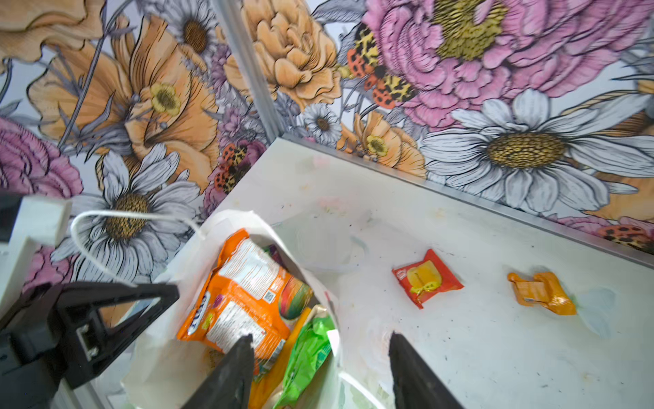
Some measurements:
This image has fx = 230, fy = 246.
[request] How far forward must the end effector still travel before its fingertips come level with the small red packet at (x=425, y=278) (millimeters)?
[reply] 265
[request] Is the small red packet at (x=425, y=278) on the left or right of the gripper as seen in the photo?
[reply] right
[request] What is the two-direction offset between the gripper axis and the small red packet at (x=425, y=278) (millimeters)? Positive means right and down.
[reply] (198, 198)
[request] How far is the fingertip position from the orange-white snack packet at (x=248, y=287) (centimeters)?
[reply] 20.9
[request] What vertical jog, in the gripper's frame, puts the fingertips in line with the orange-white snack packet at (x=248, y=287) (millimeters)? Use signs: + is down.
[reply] 112
